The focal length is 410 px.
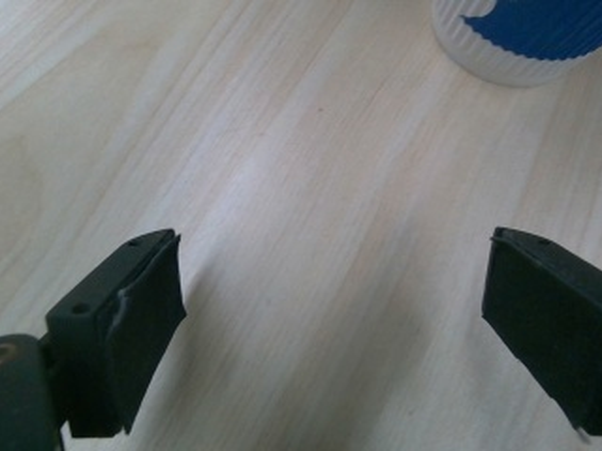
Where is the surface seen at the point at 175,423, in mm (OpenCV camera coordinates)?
(-33, 52, 106)

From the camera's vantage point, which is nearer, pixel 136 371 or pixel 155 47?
pixel 136 371

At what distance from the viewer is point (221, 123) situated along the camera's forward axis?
134 millimetres

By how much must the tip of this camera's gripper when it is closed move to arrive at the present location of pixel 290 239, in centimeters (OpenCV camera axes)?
(-1.1, -0.3, 1.0)

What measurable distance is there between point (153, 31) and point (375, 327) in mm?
126

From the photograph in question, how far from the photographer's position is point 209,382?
0.360 ft

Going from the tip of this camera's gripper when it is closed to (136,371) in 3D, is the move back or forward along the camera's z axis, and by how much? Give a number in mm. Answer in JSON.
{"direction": "back", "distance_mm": 42}

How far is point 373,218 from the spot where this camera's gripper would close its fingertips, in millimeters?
23

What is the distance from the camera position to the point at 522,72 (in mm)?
140

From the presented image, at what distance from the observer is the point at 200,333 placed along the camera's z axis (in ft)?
0.372

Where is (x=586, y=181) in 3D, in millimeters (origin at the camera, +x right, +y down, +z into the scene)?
(96, -15, 139)

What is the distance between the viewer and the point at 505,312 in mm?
87

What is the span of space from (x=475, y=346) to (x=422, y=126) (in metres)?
0.073

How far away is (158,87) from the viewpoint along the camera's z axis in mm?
136

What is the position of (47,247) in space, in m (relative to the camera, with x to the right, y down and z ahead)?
(-0.074, 0.006, 0.117)

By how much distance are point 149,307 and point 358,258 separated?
0.217 ft

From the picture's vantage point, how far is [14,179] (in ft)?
0.400

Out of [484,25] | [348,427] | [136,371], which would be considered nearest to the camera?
[136,371]

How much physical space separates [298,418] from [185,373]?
0.033m

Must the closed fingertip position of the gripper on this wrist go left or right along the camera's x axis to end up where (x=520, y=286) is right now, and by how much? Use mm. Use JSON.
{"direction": "right", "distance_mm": 36}

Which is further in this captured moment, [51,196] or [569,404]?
[51,196]

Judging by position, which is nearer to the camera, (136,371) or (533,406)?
(136,371)

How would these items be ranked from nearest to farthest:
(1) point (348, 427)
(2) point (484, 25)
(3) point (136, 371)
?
1. (3) point (136, 371)
2. (1) point (348, 427)
3. (2) point (484, 25)

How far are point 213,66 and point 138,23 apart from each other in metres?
0.033

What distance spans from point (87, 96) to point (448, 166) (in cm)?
12.1

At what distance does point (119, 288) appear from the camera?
2.71 inches

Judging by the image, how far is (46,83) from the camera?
0.436 feet
